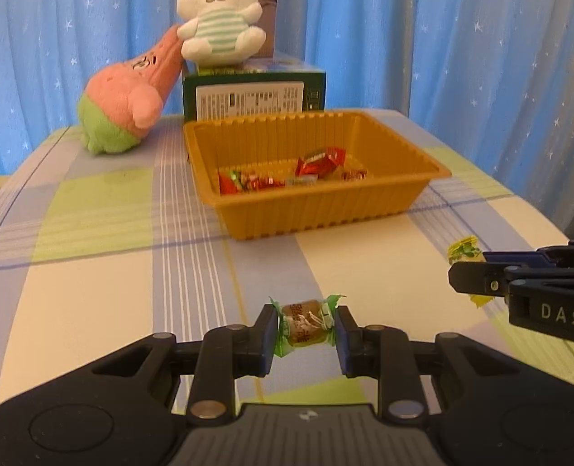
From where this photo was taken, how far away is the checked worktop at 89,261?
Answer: about 306 mm
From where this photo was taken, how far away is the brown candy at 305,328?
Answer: about 144 mm
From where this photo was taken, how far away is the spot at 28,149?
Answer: about 876 mm
